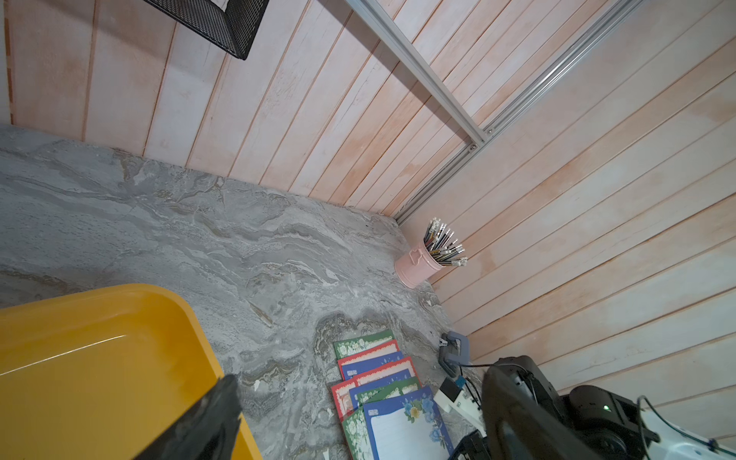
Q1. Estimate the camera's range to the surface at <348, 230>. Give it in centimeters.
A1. approximately 67.6 cm

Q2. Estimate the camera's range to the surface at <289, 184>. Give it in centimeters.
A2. approximately 61.6 cm

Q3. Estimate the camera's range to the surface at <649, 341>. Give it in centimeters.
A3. approximately 55.4 cm

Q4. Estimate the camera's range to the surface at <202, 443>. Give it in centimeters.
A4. approximately 7.2 cm

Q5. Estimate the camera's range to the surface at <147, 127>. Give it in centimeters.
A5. approximately 39.7 cm

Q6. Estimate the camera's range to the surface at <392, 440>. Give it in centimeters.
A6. approximately 41.0 cm

